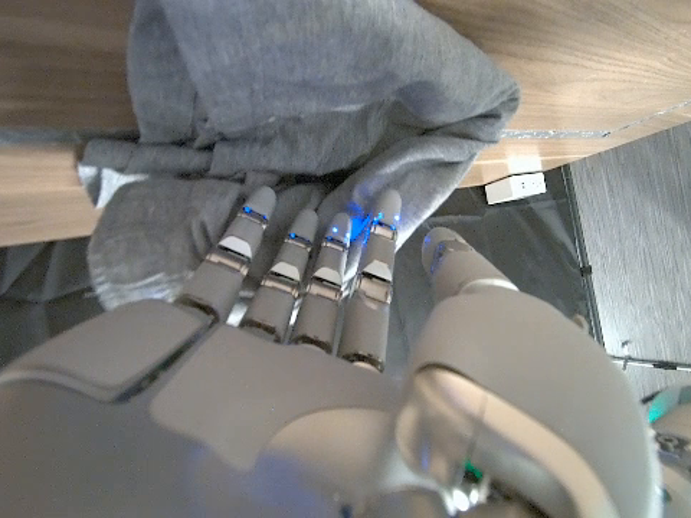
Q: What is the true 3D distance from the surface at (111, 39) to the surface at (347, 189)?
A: Roughly 11 cm.
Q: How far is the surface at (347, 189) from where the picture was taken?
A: The camera is 16 cm from the surface at (347, 189).
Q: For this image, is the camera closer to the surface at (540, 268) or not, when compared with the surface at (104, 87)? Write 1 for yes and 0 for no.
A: 0
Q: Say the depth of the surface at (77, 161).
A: It's roughly 19 cm from the lens.
